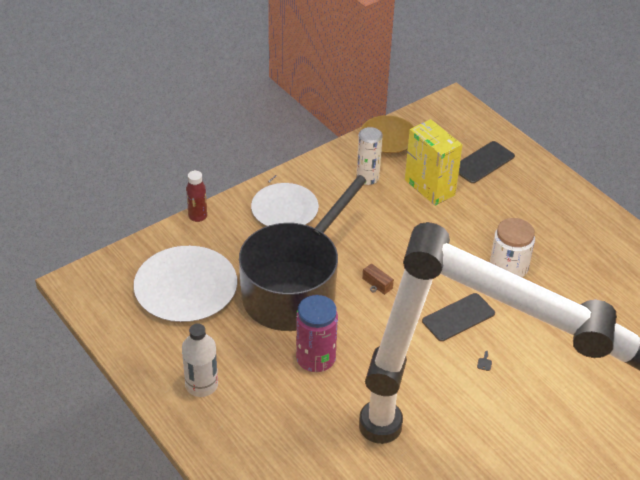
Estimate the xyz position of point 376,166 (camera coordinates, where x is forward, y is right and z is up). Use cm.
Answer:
(258.6, 12.8, 16.6)

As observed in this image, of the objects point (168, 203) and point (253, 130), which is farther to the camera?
point (253, 130)

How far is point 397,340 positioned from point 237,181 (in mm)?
2150

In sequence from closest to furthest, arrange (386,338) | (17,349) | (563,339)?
1. (386,338)
2. (563,339)
3. (17,349)

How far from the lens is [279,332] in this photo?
7.567 feet

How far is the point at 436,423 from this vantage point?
215.7cm

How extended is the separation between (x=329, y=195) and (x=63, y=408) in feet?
3.908

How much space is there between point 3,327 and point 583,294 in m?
1.892

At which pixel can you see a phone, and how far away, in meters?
(458, 317), 2.334 meters

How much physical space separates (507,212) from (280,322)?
2.022 ft

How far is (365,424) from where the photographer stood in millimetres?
2109

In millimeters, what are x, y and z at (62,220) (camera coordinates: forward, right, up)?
(3846, -866, 66)

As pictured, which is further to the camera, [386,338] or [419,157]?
[419,157]

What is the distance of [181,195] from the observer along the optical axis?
12.947 ft

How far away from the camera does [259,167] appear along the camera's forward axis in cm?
405.8

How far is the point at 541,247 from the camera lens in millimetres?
2494

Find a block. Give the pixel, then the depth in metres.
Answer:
(378, 278), 2.375 metres

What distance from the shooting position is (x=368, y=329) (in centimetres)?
231.7

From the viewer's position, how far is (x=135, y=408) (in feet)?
7.107
